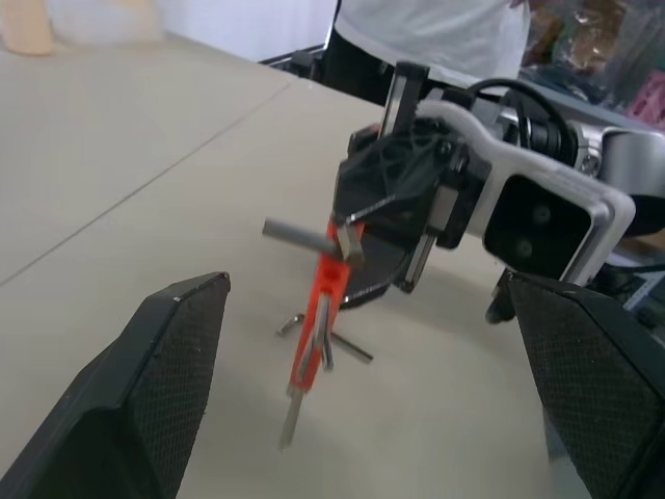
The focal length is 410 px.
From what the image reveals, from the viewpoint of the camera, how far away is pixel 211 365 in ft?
0.287

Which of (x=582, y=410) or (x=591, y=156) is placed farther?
(x=591, y=156)

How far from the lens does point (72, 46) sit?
58.8 centimetres

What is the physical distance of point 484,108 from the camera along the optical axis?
0.756ft

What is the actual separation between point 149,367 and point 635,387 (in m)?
0.075

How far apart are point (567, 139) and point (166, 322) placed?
0.278m

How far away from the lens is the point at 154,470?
0.063 m

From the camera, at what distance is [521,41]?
0.872 metres

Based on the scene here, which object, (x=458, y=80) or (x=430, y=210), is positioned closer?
(x=430, y=210)

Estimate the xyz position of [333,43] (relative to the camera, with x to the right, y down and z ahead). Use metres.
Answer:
(0.002, -0.483, 0.935)

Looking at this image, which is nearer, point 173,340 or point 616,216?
point 173,340

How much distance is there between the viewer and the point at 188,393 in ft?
0.245

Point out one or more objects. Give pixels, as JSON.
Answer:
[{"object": "small grey L-shaped rod", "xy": [351, 349]}]

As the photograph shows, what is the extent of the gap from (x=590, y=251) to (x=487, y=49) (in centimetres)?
86.2

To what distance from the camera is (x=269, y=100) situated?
0.629 metres

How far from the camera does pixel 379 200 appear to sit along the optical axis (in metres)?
0.132

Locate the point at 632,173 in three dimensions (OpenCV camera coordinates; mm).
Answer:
(200, -53, 268)

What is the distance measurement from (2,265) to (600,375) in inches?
13.16
